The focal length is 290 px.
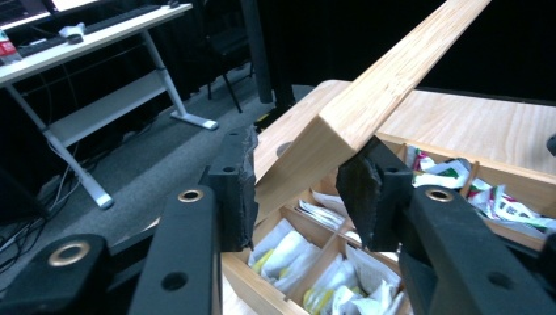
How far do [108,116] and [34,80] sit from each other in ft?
1.237

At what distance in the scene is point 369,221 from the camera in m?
0.084

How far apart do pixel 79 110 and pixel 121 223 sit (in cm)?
74.7

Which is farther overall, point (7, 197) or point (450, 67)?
point (7, 197)

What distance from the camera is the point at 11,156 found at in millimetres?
1556

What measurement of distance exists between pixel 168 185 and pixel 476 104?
1431 mm

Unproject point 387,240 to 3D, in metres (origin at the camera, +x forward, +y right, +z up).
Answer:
(0.083, 0.032, -0.024)

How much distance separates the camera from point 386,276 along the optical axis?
0.215m

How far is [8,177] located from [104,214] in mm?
415

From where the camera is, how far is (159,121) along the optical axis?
7.075 ft

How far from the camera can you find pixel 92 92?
175.4 centimetres

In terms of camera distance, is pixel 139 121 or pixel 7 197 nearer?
pixel 7 197

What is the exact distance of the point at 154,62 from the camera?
1.857m

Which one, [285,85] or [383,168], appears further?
[285,85]

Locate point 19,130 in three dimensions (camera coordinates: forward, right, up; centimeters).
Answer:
(156.1, -143.2, 15.0)

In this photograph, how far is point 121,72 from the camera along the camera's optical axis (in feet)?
6.028

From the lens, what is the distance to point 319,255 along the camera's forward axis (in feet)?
0.775
